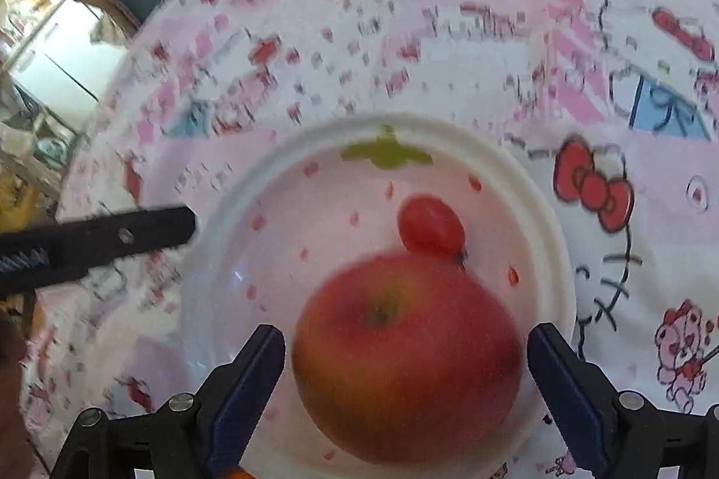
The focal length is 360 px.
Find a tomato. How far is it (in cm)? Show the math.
Pixel: (430, 227)
Edge pixels: (397, 220), (464, 231)
Apparent size = sqrt((464 - 397)^2 + (231 - 220)^2) = 68 px
Actual size ≈ 3.2 cm
Distance = focal length * actual size / apparent size = 360 * 3.2 / 68 = 16.9 cm
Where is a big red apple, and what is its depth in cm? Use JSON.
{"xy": [408, 359], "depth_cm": 9.5}
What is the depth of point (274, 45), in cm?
26.1
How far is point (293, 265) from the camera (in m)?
0.20
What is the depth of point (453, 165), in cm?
17.8
